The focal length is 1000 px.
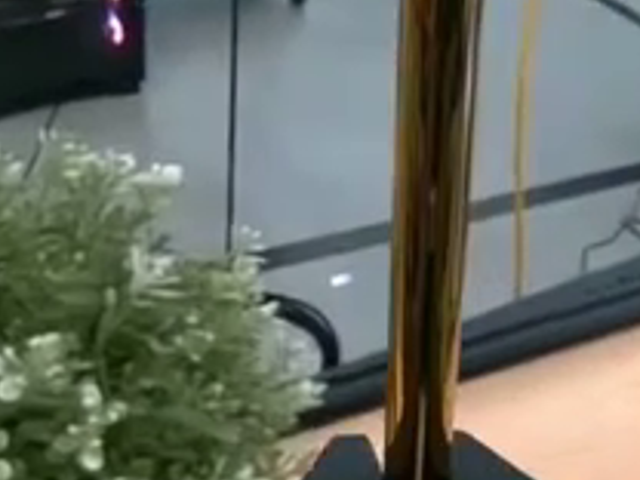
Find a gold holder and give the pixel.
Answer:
(435, 136)

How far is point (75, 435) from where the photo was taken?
0.24 meters

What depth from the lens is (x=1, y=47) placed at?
2.41m

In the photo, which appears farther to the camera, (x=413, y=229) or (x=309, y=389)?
(x=309, y=389)

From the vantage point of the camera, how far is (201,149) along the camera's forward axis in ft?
7.97

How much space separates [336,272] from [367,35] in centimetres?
118.4

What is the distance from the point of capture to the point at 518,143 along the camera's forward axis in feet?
8.04

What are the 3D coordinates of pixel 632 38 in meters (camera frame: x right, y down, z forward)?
(0.971, -0.625, 3.163)

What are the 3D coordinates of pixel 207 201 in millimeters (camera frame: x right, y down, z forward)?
(-253, -84, 2240)

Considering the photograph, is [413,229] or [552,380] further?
[552,380]

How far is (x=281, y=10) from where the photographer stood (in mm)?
3119

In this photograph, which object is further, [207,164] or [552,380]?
[207,164]

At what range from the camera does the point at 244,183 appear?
2.31m

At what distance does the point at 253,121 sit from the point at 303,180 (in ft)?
0.95

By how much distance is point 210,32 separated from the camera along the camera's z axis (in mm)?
2963

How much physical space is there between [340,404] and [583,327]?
0.16 metres

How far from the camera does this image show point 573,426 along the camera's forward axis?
52.4 cm

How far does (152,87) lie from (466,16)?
104.37 inches
